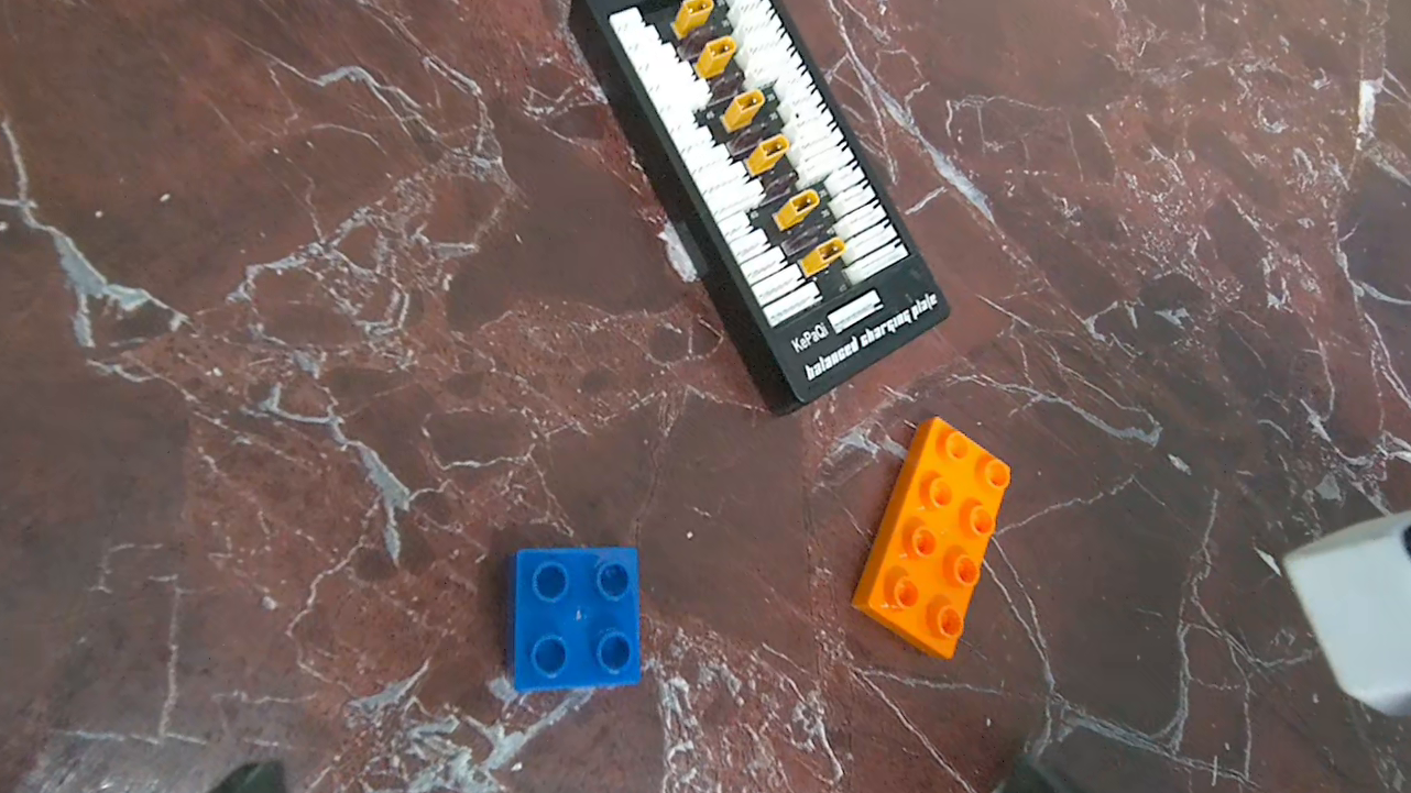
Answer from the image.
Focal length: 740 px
(1) From the camera's viewpoint, should the small blue lego brick at pixel <573, 588> be moved left or right to close the sideways gap to the orange brick at pixel <919, 571>?
A) left B) right
Solution: B)
(2) If I put my fingers on the right side of the orange brick at pixel <919, 571>, from the camera's view, are they between the orange brick at pixel <919, 571> and the small blue lego brick at pixel <573, 588>?
A) no B) yes
Solution: A)
